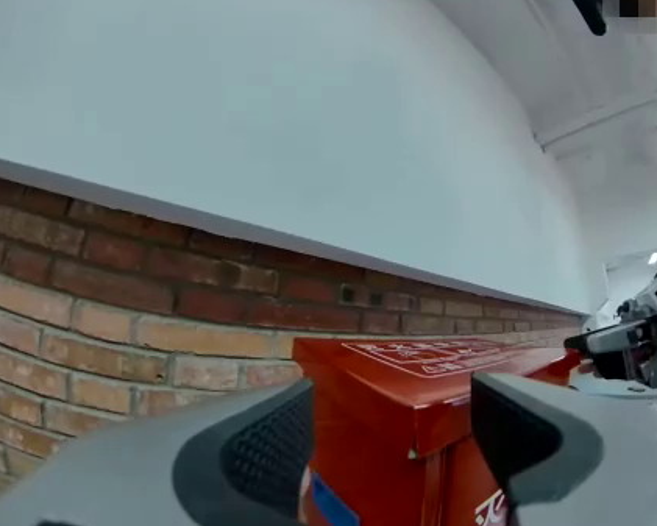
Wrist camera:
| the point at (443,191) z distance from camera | 53.2 cm. |
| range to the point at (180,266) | 40.2 cm. |
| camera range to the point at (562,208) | 135.2 cm. |
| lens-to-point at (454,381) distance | 12.9 cm. |
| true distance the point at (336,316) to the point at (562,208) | 221.9 cm. |
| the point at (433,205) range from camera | 50.1 cm. |
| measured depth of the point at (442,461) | 9.4 cm. |
